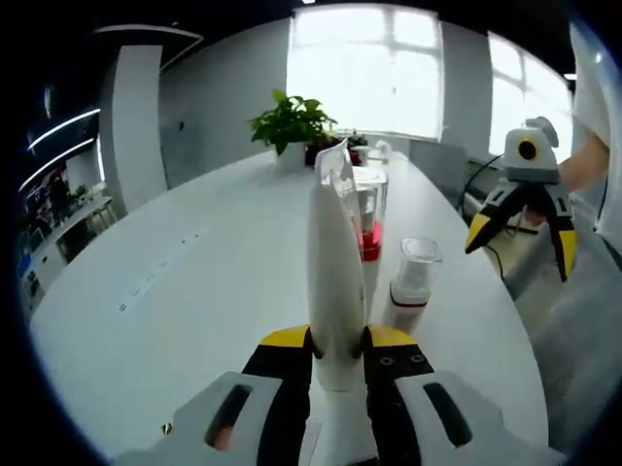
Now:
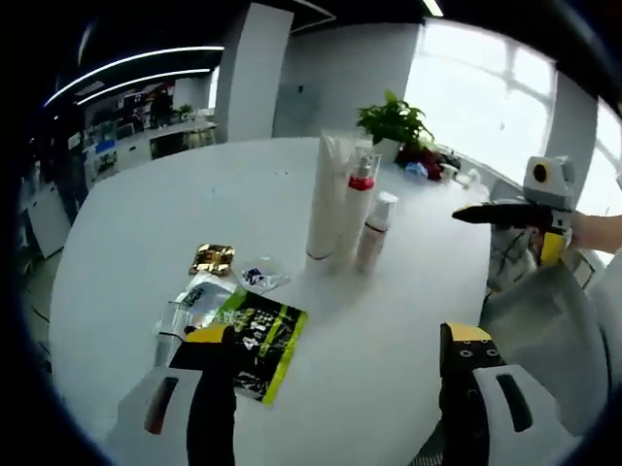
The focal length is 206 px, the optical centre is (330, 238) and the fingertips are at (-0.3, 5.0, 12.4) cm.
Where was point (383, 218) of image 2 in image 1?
[417, 287]
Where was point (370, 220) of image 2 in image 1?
[403, 298]
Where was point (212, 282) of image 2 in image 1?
out of view
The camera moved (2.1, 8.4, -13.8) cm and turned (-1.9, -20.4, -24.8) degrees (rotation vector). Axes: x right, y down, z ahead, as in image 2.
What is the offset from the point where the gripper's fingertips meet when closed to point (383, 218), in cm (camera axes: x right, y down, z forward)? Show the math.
In image 1: (417, 287)
Lens distortion: small
Without the rotation = (417, 287) rotated by (1.9, 20.4, 24.8) degrees = (482, 347)
Disparity in y = 347 - 218 = 129 px
Pixels from centre = 347 - 238 = 109 px
Depth = (focal length · move down - pixels from centre · move ahead) / disparity = (206 · 8.4 - 109 · (-13.8)) / 129 = (1730.4 - (-1504.2)) / 129 = 3234.6 / 129 = 25.1 cm
Right of the camera ≈ 6.6 cm
Down from the camera ≈ -2.5 cm
From the fingertips = (right, down, depth) - fingertips = (6.6, -2.5, 25.1) - (-0.3, 5.0, 12.4) = (6.9, -7.5, 12.7) cm
Would the fingertips close on that exact spot? no
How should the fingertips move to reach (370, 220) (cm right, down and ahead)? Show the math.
In image 1: (403, 298)
Lens distortion: small
Without the rotation = (403, 298) rotated by (1.9, 20.4, 24.8) degrees = (457, 348)
Disparity in y = 348 - 220 = 128 px
Pixels from centre = 348 - 238 = 110 px
Depth = (focal length · move down - pixels from centre · move ahead) / disparity = (206 · 8.4 - 110 · (-13.8)) / 128 = (1730.4 - (-1518)) / 128 = 3248.4 / 128 = 25.4 cm
Right of the camera = (x - centre x) · depth / focal length = (370 - 330) · 25.4 / 206 = 4.9 cm
Down from the camera = (y - centre y) · depth / focal length = (220 - 238) · 25.4 / 206 = -2.2 cm
From the fingertips = (right, down, depth) - fingertips = (4.9, -2.2, 25.4) - (-0.3, 5.0, 12.4) = (5.2, -7.2, 13.0) cm
Would the fingertips close on that exact spot? no
